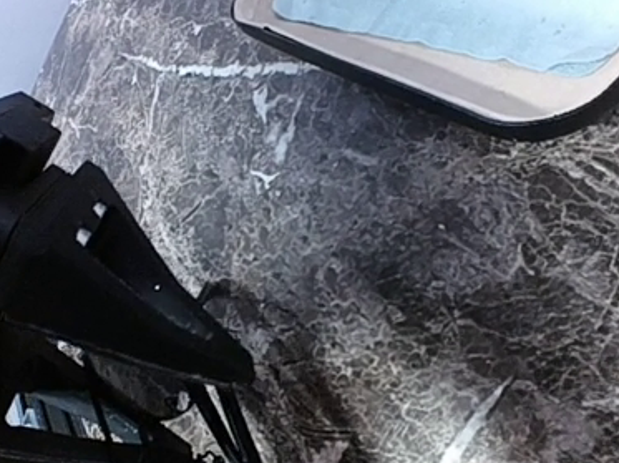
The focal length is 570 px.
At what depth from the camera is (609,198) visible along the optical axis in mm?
121

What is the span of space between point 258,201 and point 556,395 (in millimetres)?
135

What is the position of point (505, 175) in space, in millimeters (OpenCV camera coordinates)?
(51, -15, 143)

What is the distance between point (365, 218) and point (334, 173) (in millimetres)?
23

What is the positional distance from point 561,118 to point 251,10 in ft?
0.46

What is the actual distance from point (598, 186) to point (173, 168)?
205 mm

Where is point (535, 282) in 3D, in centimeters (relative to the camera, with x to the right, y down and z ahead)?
(5.5, 1.2, 13.0)

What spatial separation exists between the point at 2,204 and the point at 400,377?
0.11 meters

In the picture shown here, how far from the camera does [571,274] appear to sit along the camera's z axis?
12.4cm

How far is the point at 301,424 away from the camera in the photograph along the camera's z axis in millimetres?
175

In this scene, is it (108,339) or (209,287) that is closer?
(108,339)

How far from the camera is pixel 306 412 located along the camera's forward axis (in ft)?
0.57

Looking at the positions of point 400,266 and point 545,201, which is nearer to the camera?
point 545,201

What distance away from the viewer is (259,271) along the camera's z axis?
0.680 feet

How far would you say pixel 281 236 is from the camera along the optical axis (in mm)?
203

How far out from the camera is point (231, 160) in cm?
23.8

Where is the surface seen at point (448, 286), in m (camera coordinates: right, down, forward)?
(0.037, 0.014, 0.148)

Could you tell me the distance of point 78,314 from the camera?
0.12m

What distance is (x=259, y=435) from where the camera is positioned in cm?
18.7

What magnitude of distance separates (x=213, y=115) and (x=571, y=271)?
0.18m

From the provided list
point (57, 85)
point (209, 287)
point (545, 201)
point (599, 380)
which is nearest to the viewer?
point (599, 380)

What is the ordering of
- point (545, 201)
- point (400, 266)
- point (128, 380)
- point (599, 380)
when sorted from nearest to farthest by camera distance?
point (599, 380), point (545, 201), point (400, 266), point (128, 380)

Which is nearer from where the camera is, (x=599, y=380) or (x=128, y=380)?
(x=599, y=380)
